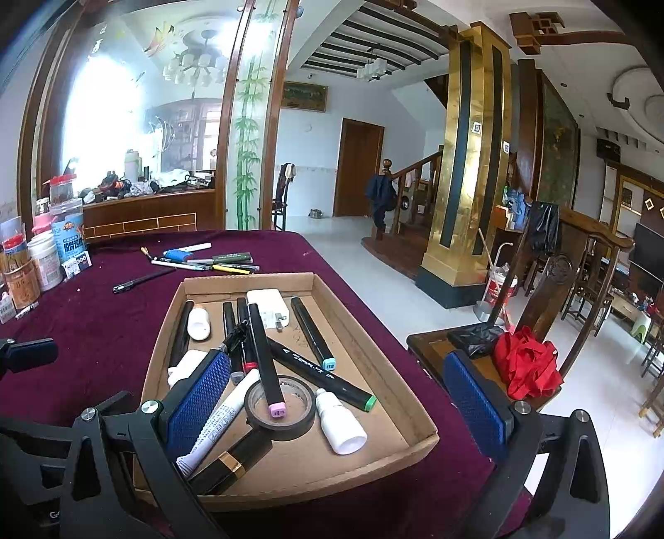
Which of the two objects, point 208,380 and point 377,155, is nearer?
point 208,380

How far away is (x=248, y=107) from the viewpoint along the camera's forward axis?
109.4cm

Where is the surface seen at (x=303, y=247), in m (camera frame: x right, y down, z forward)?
(-0.076, -0.082, 0.631)

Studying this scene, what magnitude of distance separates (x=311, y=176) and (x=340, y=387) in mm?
4824

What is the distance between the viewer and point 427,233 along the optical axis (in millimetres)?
2958

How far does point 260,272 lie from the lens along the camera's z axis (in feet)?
1.52

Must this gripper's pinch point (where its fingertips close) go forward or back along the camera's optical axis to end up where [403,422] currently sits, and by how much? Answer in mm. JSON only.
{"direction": "forward", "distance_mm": 50}

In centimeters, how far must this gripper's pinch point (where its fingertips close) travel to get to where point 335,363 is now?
12.3

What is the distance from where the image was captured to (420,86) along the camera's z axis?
3780mm

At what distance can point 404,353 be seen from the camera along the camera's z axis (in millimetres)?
281

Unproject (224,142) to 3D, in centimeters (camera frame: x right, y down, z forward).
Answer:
(-53.4, -67.6, 103.8)

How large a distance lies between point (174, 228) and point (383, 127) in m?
4.85

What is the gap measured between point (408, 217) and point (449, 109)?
1917 millimetres

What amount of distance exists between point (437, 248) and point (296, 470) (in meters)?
2.20

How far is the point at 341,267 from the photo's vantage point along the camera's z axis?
8.569 feet

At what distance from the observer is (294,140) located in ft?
13.62

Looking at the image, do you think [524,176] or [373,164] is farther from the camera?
[373,164]

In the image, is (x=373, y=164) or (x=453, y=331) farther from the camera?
(x=373, y=164)

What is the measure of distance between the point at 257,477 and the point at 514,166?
325.9 cm

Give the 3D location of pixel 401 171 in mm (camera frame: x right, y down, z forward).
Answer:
(874, -1385, 2974)

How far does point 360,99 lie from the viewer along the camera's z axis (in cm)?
411.9

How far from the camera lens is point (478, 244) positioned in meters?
1.86

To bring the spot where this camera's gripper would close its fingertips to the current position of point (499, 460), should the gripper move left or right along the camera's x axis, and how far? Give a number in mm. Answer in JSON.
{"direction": "right", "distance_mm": 47}

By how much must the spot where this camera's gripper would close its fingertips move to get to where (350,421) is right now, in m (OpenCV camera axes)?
(0.011, 0.065, 0.034)

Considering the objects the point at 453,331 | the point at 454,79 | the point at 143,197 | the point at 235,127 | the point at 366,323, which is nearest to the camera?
the point at 366,323

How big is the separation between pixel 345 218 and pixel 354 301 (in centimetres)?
491.5

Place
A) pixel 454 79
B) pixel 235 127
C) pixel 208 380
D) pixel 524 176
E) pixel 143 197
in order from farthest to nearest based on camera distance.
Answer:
pixel 524 176 → pixel 454 79 → pixel 235 127 → pixel 143 197 → pixel 208 380
